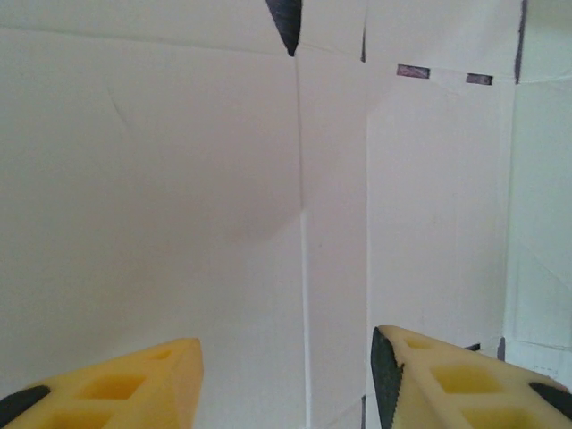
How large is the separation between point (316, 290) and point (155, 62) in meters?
0.10

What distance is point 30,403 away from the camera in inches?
2.46

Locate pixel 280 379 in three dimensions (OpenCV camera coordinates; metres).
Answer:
(-0.001, 0.067, 0.143)

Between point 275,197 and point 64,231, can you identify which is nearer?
point 64,231

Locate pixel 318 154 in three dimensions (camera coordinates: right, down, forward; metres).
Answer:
(0.015, -0.024, 0.139)

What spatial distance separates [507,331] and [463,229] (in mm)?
81

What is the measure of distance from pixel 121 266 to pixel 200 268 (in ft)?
0.08

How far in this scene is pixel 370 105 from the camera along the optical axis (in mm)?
148

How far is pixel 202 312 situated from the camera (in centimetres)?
12.5

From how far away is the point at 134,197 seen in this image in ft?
0.36

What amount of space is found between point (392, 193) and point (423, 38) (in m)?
0.07

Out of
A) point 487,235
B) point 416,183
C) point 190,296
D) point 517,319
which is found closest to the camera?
point 190,296

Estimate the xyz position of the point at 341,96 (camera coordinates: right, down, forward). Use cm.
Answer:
(2.4, -4.8, 14.1)

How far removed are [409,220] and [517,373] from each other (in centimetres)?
10.3

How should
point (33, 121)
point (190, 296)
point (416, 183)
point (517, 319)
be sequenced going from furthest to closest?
point (517, 319)
point (416, 183)
point (190, 296)
point (33, 121)

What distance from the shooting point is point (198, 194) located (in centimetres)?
12.0

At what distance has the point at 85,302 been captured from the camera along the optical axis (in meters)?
0.11

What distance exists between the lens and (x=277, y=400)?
0.14 m

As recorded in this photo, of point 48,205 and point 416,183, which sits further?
point 416,183

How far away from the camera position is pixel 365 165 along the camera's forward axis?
5.92 inches

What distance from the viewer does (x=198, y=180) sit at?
119 millimetres

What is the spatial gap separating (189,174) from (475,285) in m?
0.17

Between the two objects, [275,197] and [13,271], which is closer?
[13,271]
